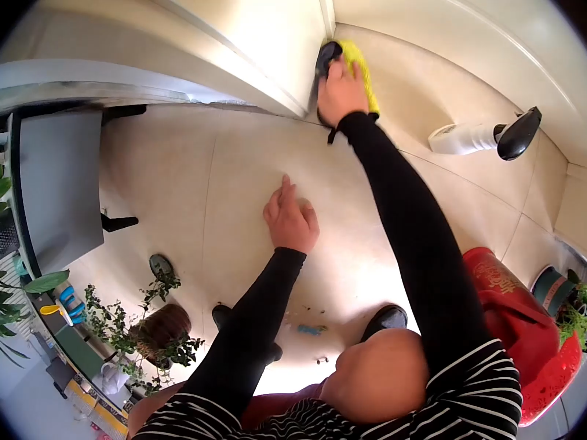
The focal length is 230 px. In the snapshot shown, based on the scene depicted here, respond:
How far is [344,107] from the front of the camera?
0.339 meters

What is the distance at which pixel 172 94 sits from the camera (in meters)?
0.293

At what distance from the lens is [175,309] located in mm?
657

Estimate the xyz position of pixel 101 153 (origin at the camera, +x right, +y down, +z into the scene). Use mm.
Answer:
(-680, -245, 556)

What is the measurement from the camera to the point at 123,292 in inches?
27.97

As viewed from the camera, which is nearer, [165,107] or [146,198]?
[165,107]

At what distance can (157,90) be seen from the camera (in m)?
0.258

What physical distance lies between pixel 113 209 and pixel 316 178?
0.713m

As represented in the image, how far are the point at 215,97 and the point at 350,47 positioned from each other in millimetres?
283

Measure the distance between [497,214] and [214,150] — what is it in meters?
0.690

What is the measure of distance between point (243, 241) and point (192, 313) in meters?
0.361

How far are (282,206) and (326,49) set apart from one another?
0.326 m

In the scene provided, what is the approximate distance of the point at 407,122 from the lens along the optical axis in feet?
1.262

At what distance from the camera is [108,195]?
0.608 metres

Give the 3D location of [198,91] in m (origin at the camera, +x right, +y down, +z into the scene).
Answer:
(-0.170, -0.232, 0.333)

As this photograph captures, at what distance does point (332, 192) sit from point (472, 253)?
1.226ft

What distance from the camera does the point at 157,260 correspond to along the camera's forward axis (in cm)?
61.3

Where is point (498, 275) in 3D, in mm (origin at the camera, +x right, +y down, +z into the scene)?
(423, 108, 309)

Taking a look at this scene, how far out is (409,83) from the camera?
349 mm
